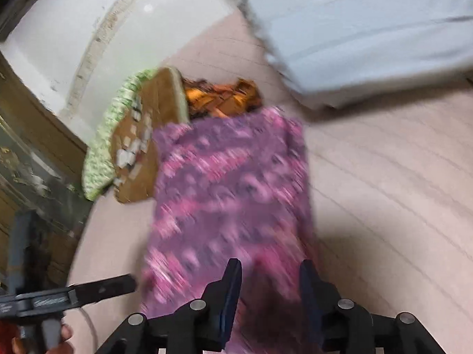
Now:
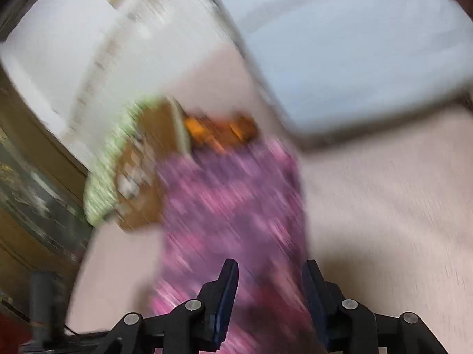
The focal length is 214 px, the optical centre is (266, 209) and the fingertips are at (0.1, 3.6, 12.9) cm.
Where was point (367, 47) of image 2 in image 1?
[382, 17]
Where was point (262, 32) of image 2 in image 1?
out of view
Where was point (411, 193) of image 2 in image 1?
[422, 167]
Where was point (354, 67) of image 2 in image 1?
[367, 35]
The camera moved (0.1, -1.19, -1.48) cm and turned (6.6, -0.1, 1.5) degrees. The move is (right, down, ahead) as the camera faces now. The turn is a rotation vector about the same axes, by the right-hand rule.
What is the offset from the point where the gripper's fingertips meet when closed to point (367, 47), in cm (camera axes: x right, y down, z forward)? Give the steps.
Match in image 1: (382, 17)
Lens distortion: too large to triangulate
Estimated depth ≈ 16.0 cm
Right of the camera ≈ 10.9 cm
Down from the camera ≈ -17.5 cm
Offset = (right, down, depth) - fingertips = (10.9, -17.5, 16.0) - (0.1, 3.6, 12.9) = (10.8, -21.1, 3.1) cm
Is that point where the fingertips would close? no
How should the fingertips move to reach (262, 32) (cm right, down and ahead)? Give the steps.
Match in image 1: out of view, so can't triangulate
Estimated depth ≈ 19.9 cm
Right of the camera ≈ -0.5 cm
Down from the camera ≈ -22.4 cm
Offset = (right, down, depth) - fingertips = (-0.5, -22.4, 19.9) - (0.1, 3.6, 12.9) = (-0.6, -26.0, 7.0) cm
Is that point where the fingertips would close? no
